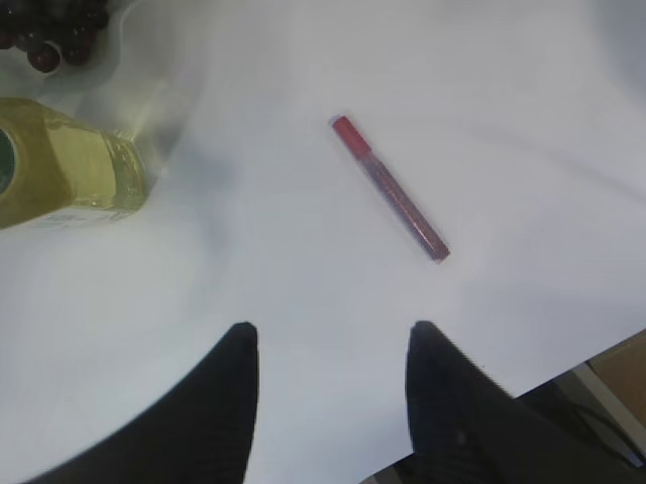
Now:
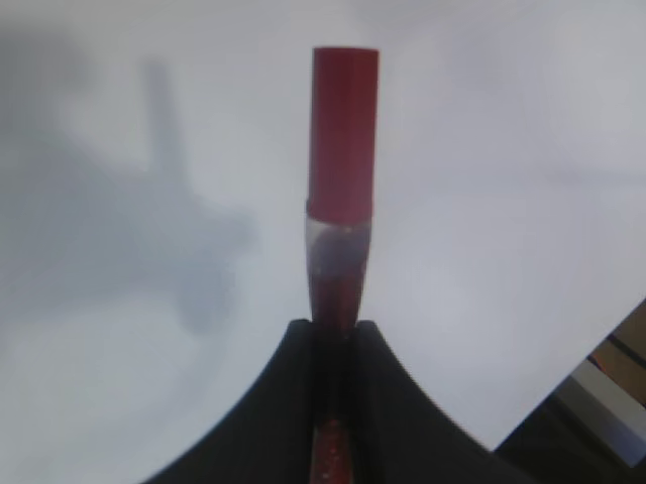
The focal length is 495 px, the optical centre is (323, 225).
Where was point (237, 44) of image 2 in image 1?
[458, 33]
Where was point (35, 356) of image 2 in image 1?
[265, 208]
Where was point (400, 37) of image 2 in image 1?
[572, 55]
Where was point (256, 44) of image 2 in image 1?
[471, 36]
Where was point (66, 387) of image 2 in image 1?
[278, 236]
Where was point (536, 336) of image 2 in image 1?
[616, 300]
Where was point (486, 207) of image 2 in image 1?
[603, 193]
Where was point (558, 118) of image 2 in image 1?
out of view
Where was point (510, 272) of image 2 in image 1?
[609, 247]
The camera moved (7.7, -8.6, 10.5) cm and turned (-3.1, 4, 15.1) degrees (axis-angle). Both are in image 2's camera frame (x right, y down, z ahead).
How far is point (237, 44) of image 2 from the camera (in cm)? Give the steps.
In image 1: (458, 33)
Lens distortion: small
Corrected for the turn = (458, 33) rotated by (3.1, -4, -15.1) degrees = (366, -20)
Shift in x = 366 − 237 = 129 px
Pixels from centre = 366 − 323 = 43 px
Depth = (focal length × move right − pixels from centre × move ahead) / shift = (495 × 7.7 − 43 × 10.5) / 129 = (3811.5 − 451.5) / 129 = 3360 / 129 = 26.0 cm
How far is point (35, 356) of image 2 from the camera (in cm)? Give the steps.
In image 1: (265, 208)
Lens distortion: small
Corrected for the turn = (265, 208) rotated by (3.1, -4, -15.1) degrees = (224, 202)
Shift in x = 224 − 35 = 189 px
Pixels from centre = 224 − 323 = -99 px
Depth = (focal length × move right − pixels from centre × move ahead) / shift = (495 × 7.7 − (-99) × 10.5) / 189 = (3811.5 − (-1039.5)) / 189 = 4851 / 189 = 25.7 cm
